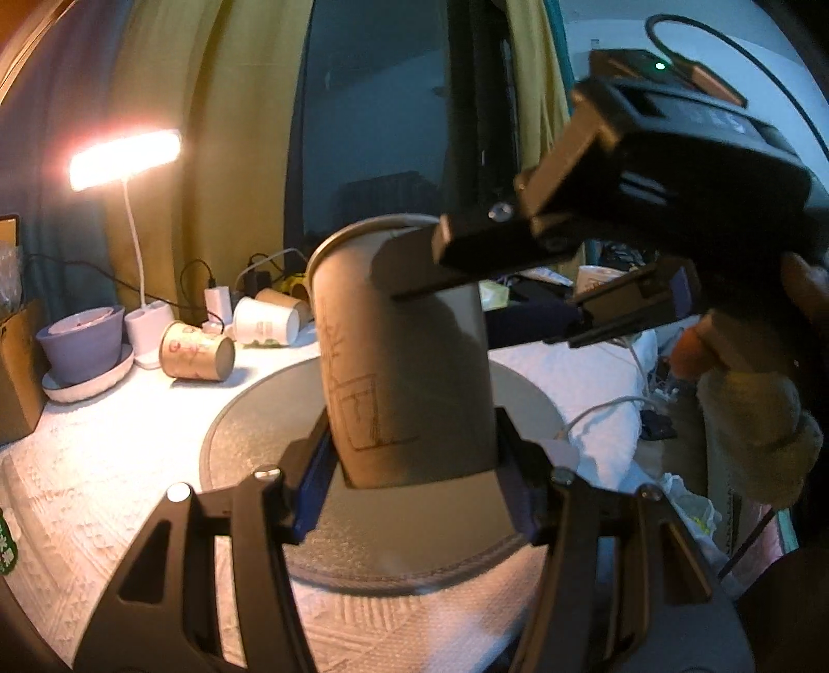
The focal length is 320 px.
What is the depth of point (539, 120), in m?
0.951
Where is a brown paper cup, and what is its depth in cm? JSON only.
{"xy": [188, 353], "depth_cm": 29.5}
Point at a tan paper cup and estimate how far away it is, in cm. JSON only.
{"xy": [407, 389], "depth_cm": 8.6}
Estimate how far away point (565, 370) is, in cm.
33.7
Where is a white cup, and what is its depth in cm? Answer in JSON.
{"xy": [260, 323], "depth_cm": 40.2}
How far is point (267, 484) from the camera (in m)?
0.069
